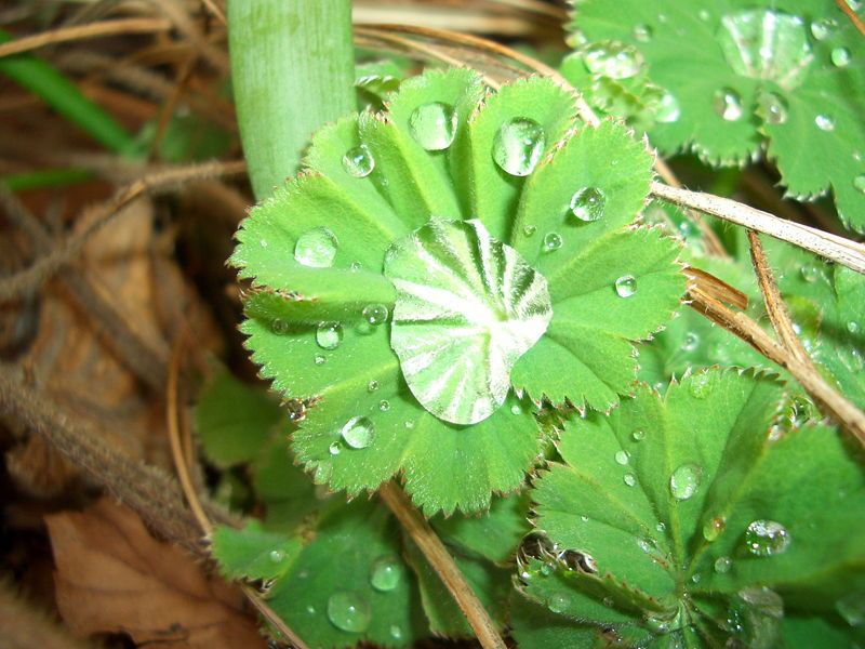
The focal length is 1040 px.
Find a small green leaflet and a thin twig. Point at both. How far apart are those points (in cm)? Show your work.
Small green leaflet: at (452, 285), depth ≈ 10.8 cm
Thin twig: at (775, 302), depth ≈ 11.0 cm
Offset in the image plane ≈ 3.4 cm
Depth offset = 11.0 - 10.8 = 0.2 cm
Distance = sqrt(offset in the image plane^2 + depth offset^2) = sqrt(3.4^2 + 0.2^2) = 3.4 cm
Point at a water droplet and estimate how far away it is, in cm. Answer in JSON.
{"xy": [613, 60], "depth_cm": 13.1}
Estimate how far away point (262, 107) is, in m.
0.115
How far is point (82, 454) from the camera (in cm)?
13.3
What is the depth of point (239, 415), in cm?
15.9
